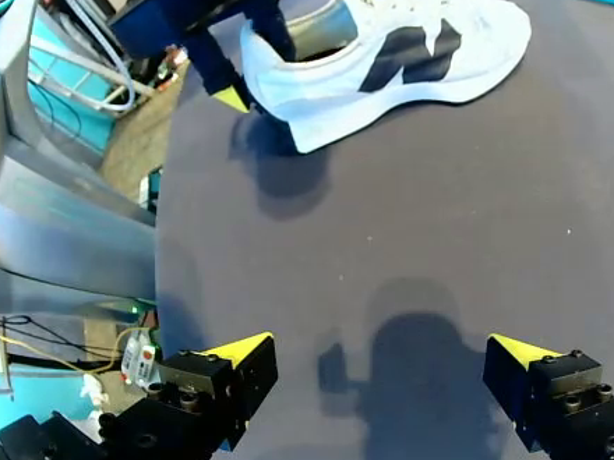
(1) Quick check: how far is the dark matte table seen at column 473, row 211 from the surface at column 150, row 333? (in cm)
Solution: 98.6
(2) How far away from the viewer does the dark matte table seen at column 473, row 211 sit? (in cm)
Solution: 20.1
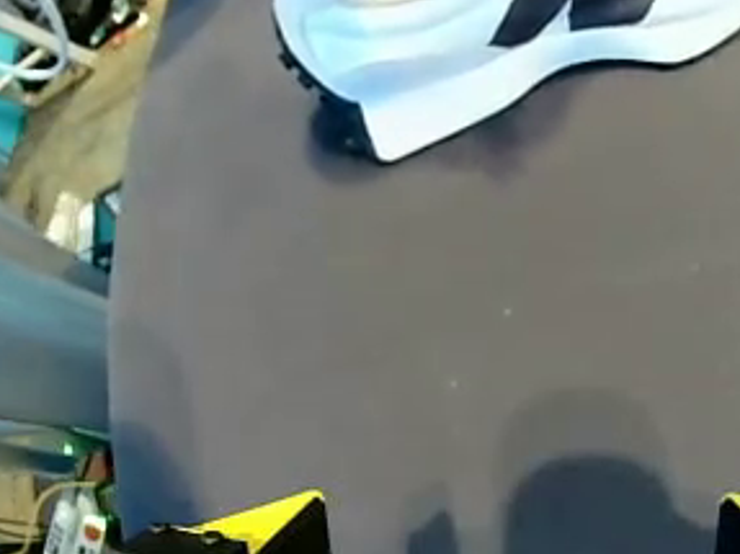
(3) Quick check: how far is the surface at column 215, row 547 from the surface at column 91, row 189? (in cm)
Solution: 184.4
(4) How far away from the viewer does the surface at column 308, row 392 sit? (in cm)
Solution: 24.8
